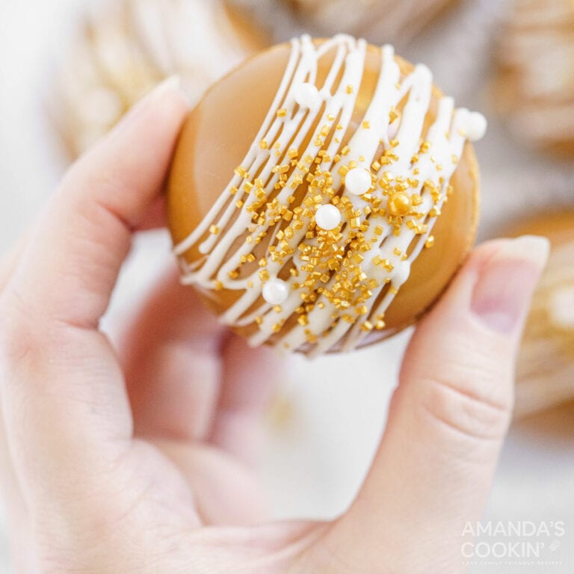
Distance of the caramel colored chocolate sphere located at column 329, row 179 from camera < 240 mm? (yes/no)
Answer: yes
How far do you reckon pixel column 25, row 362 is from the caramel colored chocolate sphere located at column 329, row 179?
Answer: 70 mm
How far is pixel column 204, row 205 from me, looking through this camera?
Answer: 186 mm
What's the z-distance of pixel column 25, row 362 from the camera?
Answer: 195 mm
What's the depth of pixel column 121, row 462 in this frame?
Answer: 197 mm
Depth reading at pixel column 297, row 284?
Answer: 182 mm
